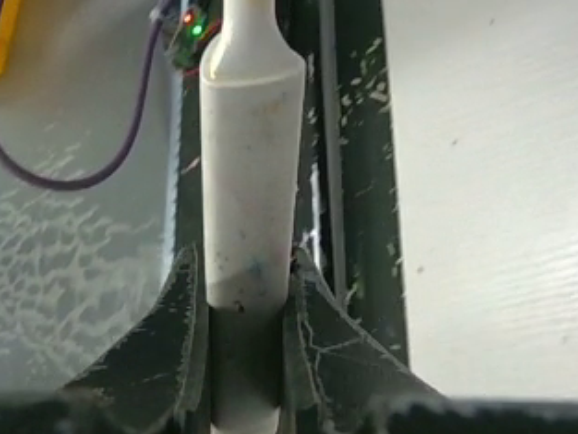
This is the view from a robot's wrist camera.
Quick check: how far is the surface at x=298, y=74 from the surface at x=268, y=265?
3.0 cm
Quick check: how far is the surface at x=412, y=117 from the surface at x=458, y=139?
3.0 cm
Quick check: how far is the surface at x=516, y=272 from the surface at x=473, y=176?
4.8 cm
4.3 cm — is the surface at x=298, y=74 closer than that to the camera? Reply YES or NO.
NO
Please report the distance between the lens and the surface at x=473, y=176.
31.7 cm
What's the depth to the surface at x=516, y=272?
29.2 cm
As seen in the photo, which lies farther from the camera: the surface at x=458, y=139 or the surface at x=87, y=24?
the surface at x=87, y=24
